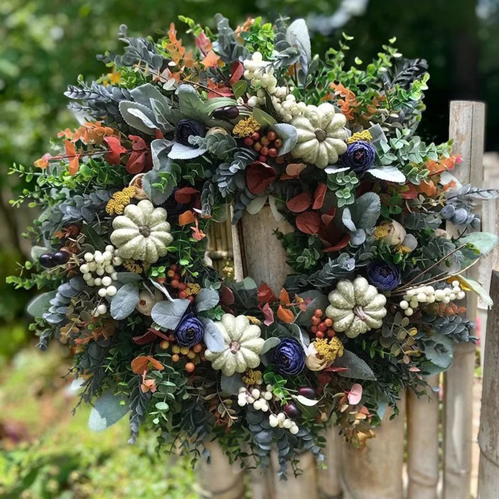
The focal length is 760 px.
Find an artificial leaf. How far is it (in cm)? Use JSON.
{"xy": [107, 411], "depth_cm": 100.3}
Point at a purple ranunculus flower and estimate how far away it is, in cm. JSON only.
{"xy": [289, 357], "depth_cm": 95.7}
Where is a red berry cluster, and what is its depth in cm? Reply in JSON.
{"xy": [264, 144], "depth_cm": 95.5}
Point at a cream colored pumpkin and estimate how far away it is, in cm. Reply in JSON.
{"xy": [320, 135], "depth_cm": 95.3}
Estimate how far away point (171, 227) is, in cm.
97.7
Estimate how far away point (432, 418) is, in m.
1.181
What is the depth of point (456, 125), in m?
1.069
